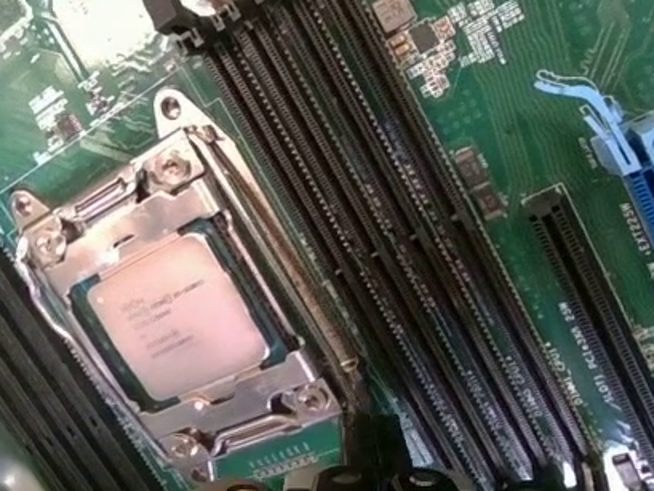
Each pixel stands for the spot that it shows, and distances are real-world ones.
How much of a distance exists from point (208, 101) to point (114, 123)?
0.089ft

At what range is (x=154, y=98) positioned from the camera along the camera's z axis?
15.3cm

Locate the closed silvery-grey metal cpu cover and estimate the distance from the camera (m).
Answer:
(184, 317), 0.162 m

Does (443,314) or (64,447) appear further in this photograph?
(64,447)

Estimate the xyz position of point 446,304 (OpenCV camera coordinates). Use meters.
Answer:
(0.028, 0.014, 0.147)

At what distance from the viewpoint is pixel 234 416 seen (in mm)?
171

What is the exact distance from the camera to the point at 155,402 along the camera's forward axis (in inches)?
6.97

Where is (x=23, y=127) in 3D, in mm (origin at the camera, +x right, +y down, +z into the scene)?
(-81, -31, 166)

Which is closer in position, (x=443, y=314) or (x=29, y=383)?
(x=443, y=314)

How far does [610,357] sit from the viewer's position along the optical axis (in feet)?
0.444

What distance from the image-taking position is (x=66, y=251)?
0.547 ft

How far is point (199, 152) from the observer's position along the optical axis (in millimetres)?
150

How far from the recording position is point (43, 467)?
20.2 cm

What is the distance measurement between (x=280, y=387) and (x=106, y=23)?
0.328ft

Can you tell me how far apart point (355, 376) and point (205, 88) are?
0.080 m

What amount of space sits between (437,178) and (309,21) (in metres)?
0.043

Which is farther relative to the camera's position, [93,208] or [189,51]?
[93,208]

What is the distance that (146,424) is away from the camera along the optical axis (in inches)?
7.13
